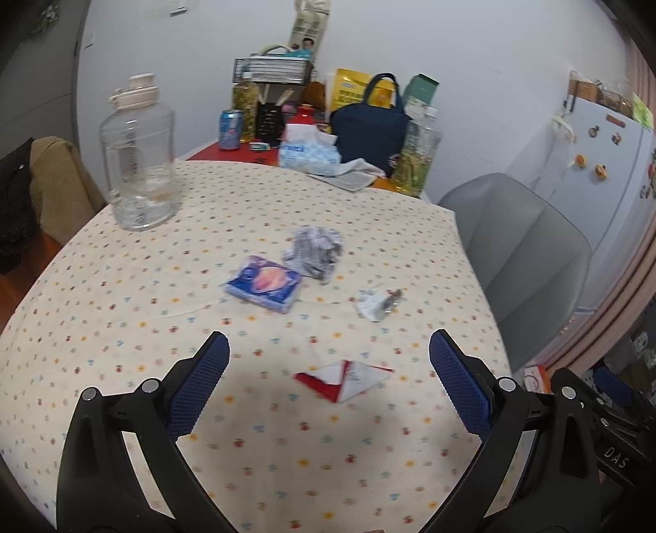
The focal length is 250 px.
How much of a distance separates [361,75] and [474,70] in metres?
0.519

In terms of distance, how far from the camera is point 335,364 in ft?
0.709

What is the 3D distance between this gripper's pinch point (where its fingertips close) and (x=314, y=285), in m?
0.167

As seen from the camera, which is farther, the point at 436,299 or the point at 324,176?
the point at 324,176

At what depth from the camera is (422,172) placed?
0.561 metres

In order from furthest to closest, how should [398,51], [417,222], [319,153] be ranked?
[398,51] > [319,153] > [417,222]

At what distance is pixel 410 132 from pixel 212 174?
0.461m

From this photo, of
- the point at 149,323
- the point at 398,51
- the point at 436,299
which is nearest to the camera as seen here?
the point at 149,323

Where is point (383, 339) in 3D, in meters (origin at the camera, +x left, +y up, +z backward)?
(-0.059, -0.082, -0.255)

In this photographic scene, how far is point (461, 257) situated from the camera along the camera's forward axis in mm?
425

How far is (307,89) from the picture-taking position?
29.08 inches

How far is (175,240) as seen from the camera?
0.303 m

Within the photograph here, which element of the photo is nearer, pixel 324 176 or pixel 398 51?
pixel 324 176

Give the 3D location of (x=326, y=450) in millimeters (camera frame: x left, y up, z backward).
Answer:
(0, -148, -159)

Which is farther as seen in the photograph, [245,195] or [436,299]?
[245,195]

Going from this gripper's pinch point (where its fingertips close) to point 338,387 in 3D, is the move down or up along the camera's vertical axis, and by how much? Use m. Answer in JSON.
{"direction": "down", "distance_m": 0.074}

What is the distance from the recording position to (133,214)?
28.5 cm

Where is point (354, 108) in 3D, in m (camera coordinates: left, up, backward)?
(-0.070, 0.406, -0.572)

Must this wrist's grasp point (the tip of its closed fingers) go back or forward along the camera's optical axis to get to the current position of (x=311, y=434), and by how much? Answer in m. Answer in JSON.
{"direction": "forward", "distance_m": 0.037}

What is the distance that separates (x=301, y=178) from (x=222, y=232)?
0.246 meters

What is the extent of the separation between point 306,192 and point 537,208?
60.5 centimetres

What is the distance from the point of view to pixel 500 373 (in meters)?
0.237

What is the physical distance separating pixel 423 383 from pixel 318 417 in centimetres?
11.2

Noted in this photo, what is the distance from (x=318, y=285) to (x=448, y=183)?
969 millimetres

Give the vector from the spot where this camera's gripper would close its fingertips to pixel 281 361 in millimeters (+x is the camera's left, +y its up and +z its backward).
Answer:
(42, -54, -83)

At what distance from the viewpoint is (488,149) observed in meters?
0.863

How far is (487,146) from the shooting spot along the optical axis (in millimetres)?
857
